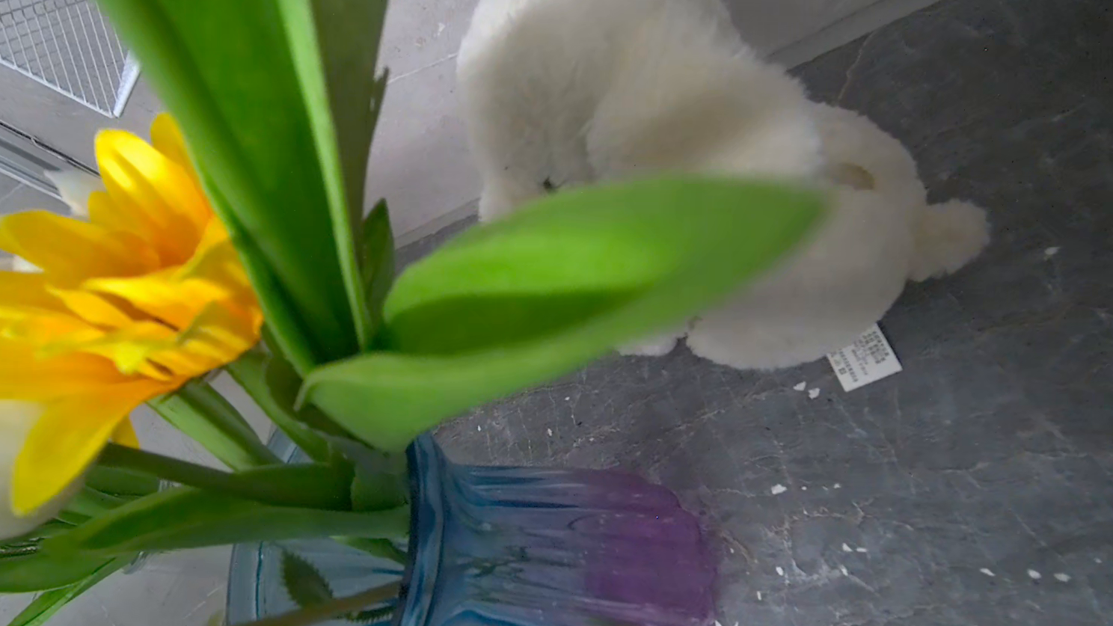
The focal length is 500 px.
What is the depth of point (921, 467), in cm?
23.2
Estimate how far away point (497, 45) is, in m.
0.171
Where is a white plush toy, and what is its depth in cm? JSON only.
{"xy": [691, 121], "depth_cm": 14.4}
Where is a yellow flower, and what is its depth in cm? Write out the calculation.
Location: (108, 301)
Endpoints: (3, 218), (156, 396)
Size in the image = sqrt((156 - 3)^2 + (396 - 218)^2) = 235 px
True size: about 3.9 cm
Distance = focal length * true size / size in the image = 500 * 3.9 / 235 = 8.3 cm
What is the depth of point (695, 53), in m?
0.140
